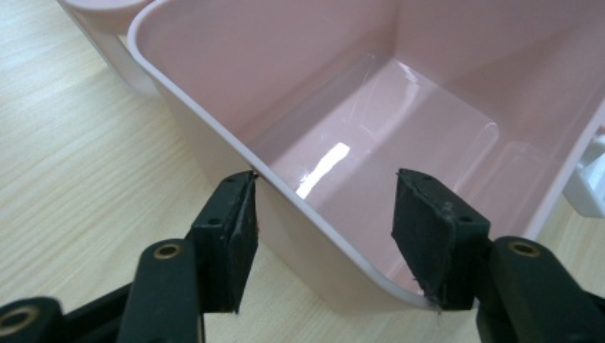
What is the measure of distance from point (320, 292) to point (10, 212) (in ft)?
0.726

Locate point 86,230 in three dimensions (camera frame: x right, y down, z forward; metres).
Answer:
(-0.148, 0.040, 0.211)

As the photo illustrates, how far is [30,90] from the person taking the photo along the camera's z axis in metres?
0.267

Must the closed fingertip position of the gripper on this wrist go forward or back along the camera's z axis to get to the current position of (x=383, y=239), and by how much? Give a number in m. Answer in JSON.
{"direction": "forward", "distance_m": 0.100}

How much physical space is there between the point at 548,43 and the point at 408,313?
7.95 inches

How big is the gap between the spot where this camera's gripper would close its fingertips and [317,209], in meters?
0.111

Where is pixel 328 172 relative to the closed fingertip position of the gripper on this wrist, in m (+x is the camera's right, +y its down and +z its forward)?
(0.010, -0.007, 0.124)

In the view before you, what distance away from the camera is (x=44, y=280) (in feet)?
0.638

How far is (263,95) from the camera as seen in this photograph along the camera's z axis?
0.747ft

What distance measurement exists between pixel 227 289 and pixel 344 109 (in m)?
0.218

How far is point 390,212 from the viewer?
224 mm

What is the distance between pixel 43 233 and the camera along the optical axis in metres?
0.209

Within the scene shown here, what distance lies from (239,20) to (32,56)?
0.799 ft

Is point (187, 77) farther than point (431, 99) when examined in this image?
No

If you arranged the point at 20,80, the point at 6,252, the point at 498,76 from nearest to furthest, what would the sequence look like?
the point at 6,252, the point at 498,76, the point at 20,80

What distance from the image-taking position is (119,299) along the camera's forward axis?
62mm

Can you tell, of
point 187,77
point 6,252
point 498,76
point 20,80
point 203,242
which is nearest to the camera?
point 203,242

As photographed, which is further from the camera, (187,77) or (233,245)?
(187,77)

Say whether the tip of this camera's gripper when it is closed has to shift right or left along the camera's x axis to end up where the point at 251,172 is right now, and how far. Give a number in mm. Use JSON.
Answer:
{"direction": "left", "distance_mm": 25}

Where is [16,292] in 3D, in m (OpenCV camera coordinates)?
(-0.177, 0.075, 0.191)

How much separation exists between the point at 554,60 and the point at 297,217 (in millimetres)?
228

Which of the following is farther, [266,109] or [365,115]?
[365,115]

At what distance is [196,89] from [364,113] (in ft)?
0.466

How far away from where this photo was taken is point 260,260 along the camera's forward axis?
0.205 m

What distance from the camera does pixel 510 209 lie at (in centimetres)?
22.9

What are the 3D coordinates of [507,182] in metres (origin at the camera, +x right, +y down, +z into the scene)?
(0.159, 0.008, 0.239)

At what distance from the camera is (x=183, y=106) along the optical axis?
10.7 cm
